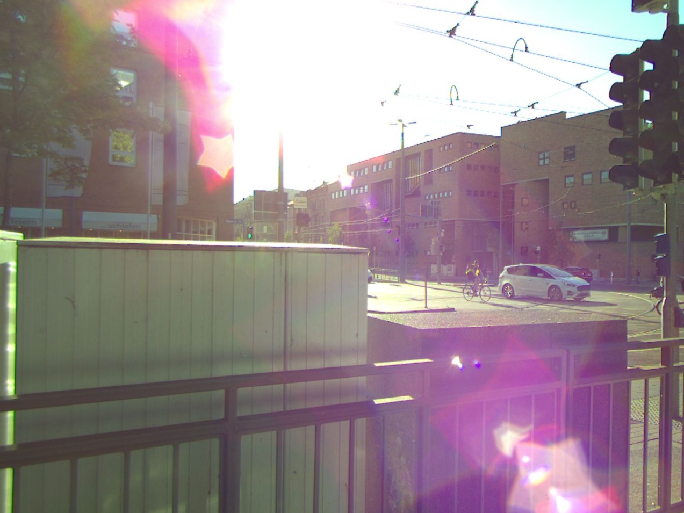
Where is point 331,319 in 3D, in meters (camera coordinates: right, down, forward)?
(-0.24, 1.60, 14.14)

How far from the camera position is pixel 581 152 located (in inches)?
2510

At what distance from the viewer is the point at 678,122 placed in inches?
166

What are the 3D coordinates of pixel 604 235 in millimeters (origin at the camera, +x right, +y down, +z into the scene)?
(36275, -2757, 69444)

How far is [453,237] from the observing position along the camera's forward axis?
253ft

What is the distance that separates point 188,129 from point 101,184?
15.7ft

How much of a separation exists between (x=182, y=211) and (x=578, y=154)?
5345cm

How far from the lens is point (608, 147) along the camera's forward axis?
5.01 meters

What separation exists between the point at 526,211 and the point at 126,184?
57037 mm

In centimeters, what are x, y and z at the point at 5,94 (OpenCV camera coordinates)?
(-736, -345, 1275)

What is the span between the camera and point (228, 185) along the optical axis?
28.5 meters

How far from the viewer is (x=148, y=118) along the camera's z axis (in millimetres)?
13984

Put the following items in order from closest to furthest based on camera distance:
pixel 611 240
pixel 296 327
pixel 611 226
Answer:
pixel 296 327, pixel 611 240, pixel 611 226

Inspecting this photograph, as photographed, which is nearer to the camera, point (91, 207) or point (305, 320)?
point (305, 320)

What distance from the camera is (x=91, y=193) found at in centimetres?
2629

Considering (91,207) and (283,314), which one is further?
(91,207)

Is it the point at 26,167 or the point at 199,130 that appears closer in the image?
the point at 26,167

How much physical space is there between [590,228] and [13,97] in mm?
62036

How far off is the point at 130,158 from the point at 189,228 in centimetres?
431

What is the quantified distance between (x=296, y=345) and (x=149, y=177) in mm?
15375

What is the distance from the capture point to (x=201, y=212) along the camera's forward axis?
28189mm

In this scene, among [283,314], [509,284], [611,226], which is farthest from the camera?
[611,226]

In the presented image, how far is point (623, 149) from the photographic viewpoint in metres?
5.00
